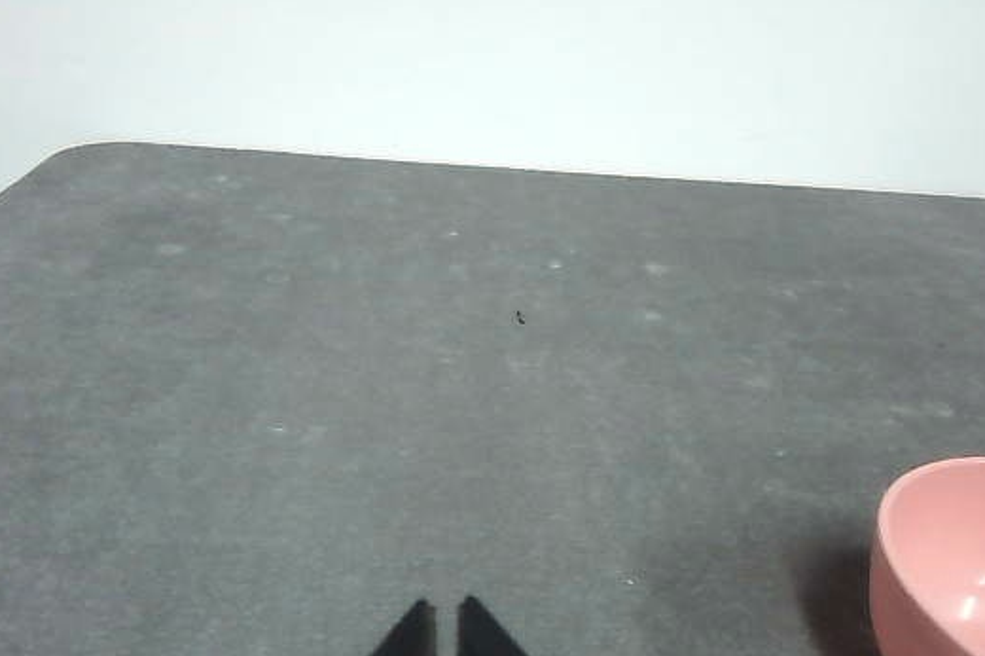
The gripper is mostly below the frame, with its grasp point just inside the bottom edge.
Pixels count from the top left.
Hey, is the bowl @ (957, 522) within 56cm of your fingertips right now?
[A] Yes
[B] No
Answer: A
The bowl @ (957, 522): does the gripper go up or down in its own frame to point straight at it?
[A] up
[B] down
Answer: B
